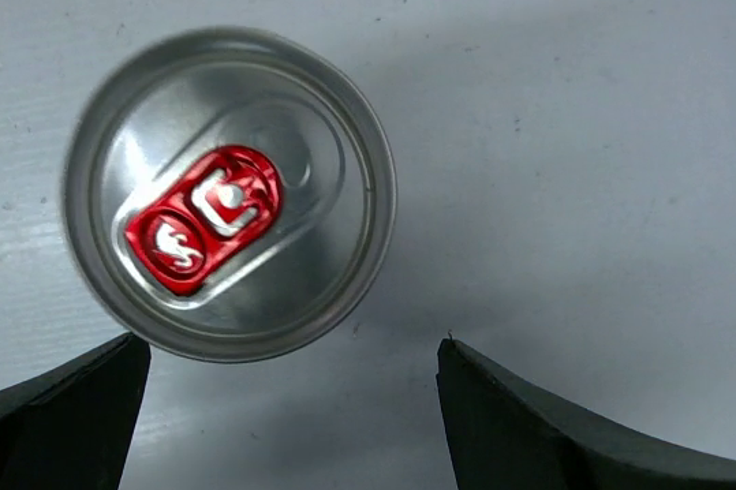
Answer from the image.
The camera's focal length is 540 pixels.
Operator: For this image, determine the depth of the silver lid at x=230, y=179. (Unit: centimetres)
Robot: 8 centimetres.
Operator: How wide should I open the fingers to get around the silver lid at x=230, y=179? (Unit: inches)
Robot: 2 inches.
